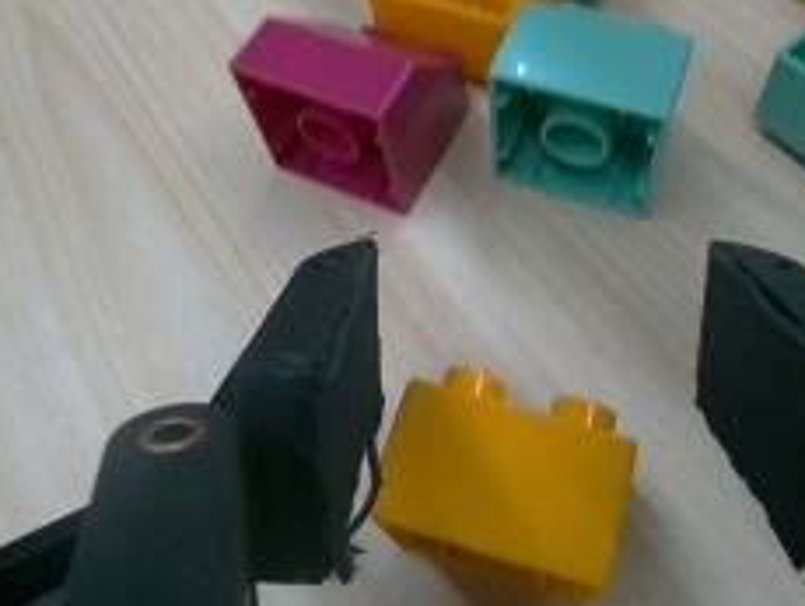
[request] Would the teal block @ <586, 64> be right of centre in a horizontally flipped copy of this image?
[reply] No.
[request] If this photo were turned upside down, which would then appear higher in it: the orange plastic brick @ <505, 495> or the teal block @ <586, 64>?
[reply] The orange plastic brick.
